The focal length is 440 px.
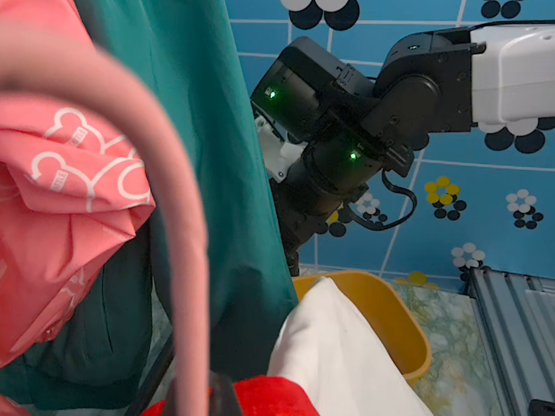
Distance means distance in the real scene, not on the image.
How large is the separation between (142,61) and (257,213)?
11.8cm

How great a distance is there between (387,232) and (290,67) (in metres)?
0.463

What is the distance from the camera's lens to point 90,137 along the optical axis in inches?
7.02

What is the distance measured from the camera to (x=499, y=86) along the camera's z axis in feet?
1.065

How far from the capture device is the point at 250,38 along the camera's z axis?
2.126 feet

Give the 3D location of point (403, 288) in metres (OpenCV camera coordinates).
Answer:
(0.182, 0.109, 0.754)

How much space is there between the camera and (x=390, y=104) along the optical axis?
13.52 inches

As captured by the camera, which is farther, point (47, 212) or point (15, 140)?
point (47, 212)

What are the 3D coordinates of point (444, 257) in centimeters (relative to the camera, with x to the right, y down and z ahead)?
(25.3, 6.6, 78.7)

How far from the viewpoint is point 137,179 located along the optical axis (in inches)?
7.72

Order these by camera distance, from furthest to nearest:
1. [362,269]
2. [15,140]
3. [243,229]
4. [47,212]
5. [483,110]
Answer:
[362,269] > [483,110] > [243,229] > [47,212] > [15,140]

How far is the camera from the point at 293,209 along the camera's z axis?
0.443 meters

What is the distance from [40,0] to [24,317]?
15.7cm

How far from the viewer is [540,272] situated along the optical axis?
2.528ft

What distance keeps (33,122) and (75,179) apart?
28 mm

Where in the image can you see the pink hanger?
(188, 256)

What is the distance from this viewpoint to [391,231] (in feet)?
2.553

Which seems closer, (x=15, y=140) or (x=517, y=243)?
(x=15, y=140)
